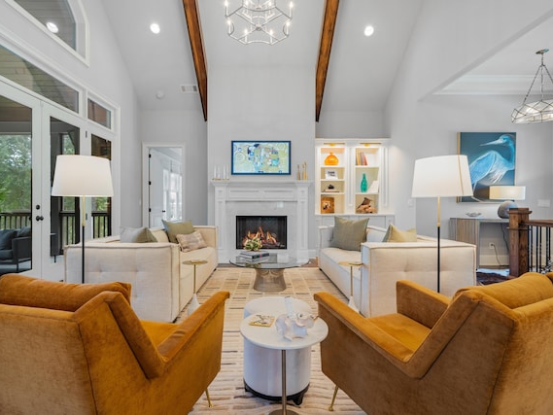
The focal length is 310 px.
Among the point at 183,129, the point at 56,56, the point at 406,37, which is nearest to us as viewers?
the point at 56,56

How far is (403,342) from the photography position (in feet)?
5.06

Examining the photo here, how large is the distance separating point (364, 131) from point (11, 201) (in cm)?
607

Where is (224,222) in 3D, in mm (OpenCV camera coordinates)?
(-970, 274, 5869)

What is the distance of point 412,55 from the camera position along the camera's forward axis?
5468 mm

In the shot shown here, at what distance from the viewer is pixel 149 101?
21.1 ft

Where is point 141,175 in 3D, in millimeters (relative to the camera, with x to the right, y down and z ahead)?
(-2881, -682, 6624)

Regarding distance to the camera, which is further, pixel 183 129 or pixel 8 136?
pixel 183 129

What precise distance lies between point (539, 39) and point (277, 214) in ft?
14.5

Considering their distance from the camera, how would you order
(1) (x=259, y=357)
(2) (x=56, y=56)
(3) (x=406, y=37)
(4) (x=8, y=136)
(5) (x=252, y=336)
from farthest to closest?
1. (3) (x=406, y=37)
2. (2) (x=56, y=56)
3. (4) (x=8, y=136)
4. (1) (x=259, y=357)
5. (5) (x=252, y=336)

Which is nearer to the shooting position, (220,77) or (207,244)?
(207,244)

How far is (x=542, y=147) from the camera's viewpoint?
5.47m

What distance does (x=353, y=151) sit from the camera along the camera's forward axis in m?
6.43

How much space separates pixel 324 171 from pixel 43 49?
4.83 m

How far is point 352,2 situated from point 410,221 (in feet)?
12.3

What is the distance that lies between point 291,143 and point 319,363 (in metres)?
4.46

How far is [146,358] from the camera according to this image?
3.47ft

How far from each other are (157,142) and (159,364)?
20.5 feet

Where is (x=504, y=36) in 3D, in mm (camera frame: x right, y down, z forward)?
(2388, -1791, 3349)

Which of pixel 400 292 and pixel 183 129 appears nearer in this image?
pixel 400 292

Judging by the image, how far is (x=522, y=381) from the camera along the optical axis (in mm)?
995

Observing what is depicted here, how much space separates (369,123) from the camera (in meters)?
6.78

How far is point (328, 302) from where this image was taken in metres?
1.61
